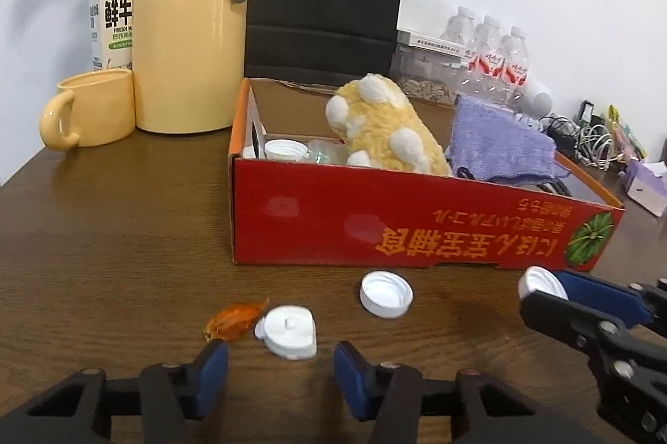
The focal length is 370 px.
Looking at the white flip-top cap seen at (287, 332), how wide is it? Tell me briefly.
Something like 29 mm.

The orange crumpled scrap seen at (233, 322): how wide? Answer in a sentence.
I'd say 17 mm.

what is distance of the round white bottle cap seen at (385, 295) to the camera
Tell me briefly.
Estimated at 205 mm.

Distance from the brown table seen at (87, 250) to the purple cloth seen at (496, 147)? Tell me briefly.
Approximately 320 mm.

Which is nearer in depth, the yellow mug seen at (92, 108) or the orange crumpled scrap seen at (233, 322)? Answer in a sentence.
The orange crumpled scrap is closest.

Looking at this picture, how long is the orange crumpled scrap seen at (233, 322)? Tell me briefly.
Roughly 38 mm at its longest.

